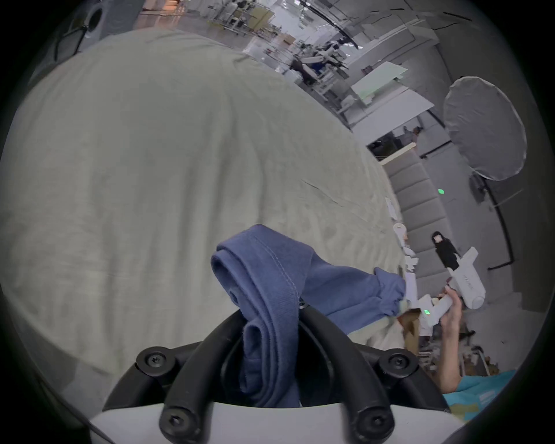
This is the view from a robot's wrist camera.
Query: Give me the direct distance from the surface at 355,110 to the surface at 412,145.
(A) 9394mm (B) 16476mm (C) 5357mm (D) 3054mm
Result: D
Query: how far is it the surface at 392,180 to the surface at 156,107
(A) 1465mm (B) 196mm (C) 384mm (D) 750mm
Result: A
Query: which one is more distant the surface at 370,125 or the surface at 392,180
(A) the surface at 392,180 (B) the surface at 370,125
Result: B
